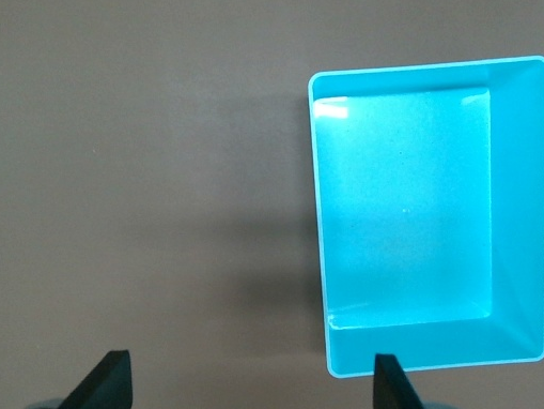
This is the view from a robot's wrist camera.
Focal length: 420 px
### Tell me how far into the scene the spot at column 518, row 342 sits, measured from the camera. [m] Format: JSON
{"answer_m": 0.468}

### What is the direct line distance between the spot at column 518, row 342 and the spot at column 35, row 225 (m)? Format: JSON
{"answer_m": 0.606}

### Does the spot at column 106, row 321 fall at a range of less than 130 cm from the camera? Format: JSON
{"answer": true}

